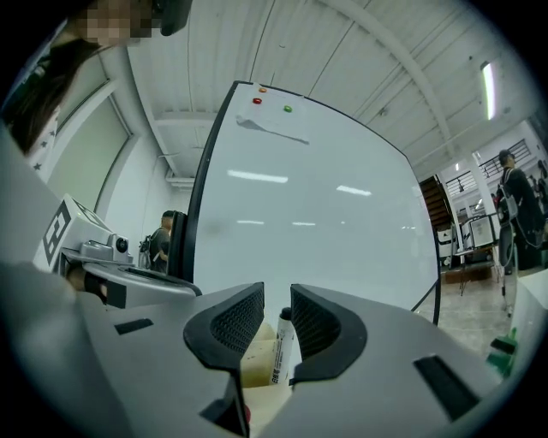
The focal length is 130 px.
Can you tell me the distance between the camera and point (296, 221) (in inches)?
9.76

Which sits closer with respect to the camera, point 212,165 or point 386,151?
point 212,165

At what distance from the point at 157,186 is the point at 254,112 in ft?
8.35

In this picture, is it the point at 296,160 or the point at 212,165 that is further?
the point at 296,160

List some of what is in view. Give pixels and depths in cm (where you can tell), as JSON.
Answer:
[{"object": "white marker", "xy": [282, 346]}, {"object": "cream holder", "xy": [257, 363]}, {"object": "whiteboard", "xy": [316, 222], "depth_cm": 25.9}]

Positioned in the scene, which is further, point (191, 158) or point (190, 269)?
point (191, 158)

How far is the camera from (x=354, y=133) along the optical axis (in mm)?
446

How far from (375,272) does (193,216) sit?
42.4 centimetres

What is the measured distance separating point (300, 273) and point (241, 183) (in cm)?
20.1

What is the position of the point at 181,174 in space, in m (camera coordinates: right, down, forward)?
(-1.895, -0.891, 2.221)

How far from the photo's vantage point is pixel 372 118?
124.6 cm

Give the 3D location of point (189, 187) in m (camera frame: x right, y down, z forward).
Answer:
(-1.771, -0.630, 2.387)

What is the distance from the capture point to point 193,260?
177 millimetres

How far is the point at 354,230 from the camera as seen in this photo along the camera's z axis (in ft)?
0.93

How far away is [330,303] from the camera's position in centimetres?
6.5

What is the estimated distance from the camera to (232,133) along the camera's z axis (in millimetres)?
267

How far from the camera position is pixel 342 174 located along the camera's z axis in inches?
12.95

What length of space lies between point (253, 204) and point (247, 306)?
180mm
